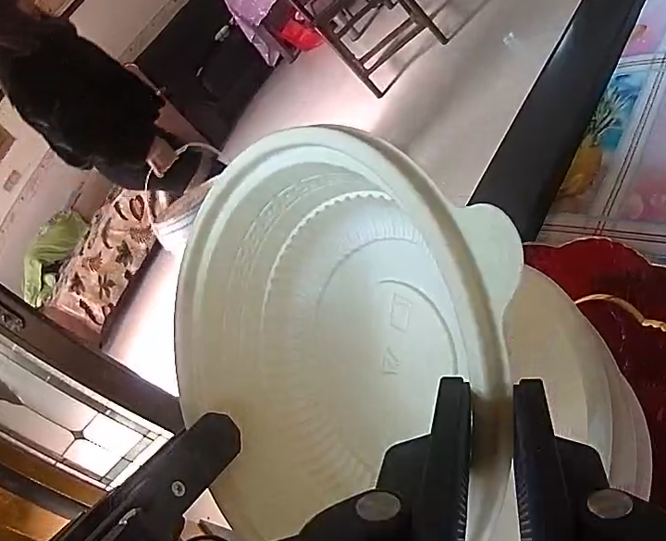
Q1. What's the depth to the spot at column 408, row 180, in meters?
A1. 0.134 m

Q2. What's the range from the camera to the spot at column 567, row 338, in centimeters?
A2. 14.9 cm

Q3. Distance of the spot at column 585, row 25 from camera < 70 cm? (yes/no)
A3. yes

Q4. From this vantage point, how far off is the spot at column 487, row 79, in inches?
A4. 78.0 in

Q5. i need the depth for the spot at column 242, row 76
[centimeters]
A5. 407.5 cm

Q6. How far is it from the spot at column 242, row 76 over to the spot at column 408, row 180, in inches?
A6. 167.2 in

